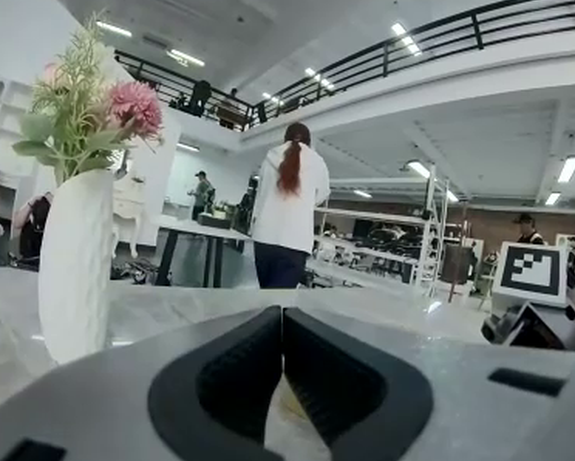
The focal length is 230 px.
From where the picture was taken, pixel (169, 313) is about 14 inches away.
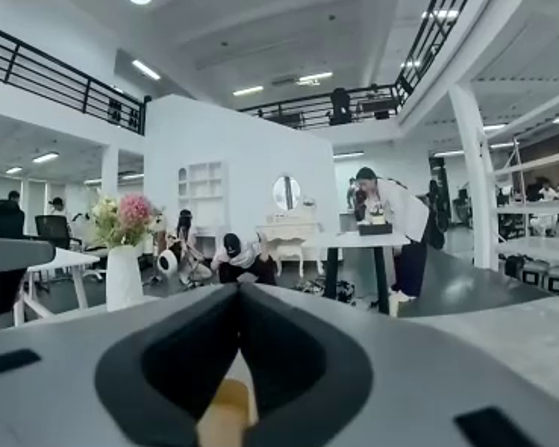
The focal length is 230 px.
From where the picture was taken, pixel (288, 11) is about 164 inches away.
